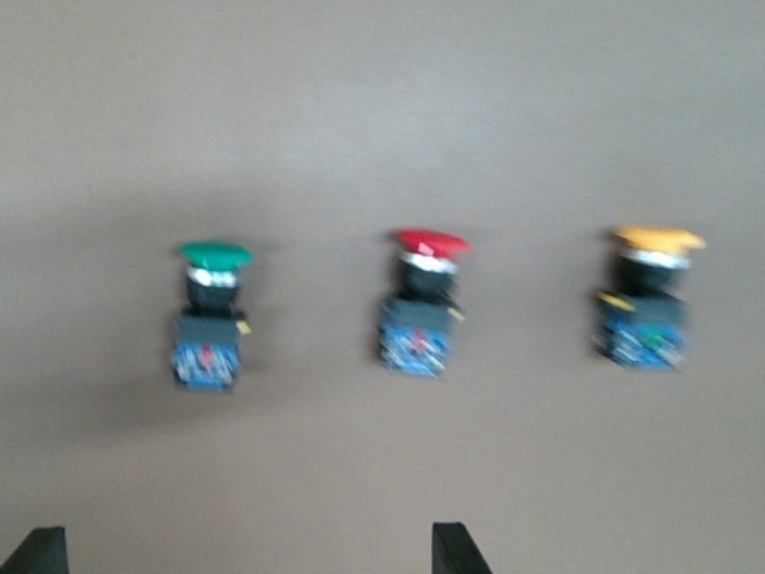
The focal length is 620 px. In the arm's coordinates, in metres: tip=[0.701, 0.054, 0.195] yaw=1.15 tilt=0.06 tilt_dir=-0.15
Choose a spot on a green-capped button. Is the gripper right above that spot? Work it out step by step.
Green-capped button: at (210, 255)
Where the gripper would land: (263, 351)
Error right in the image ≈ -0.027 m
Error up in the image ≈ 0.059 m
Image right, in the arm's axes = (cos(yaw), sin(yaw)) = (cos(1.15), sin(1.15)) = (0.408, 0.913)
Image up, in the arm's axes = (-sin(yaw), cos(yaw)) = (-0.913, 0.408)
Move = error right × image right + error up × image up = -0.027 × (0.408, 0.913) + 0.059 × (-0.913, 0.408) = (-0.065, -0.001) m
New position = tip + move = (0.701, 0.054) + (-0.065, -0.001) = (0.636, 0.053) m
Length of the move = √((-0.065)² + (-0.001)²) = 0.065 m
Lined up (within 0.02 m)? 0.065 ≥ 0.02, so no
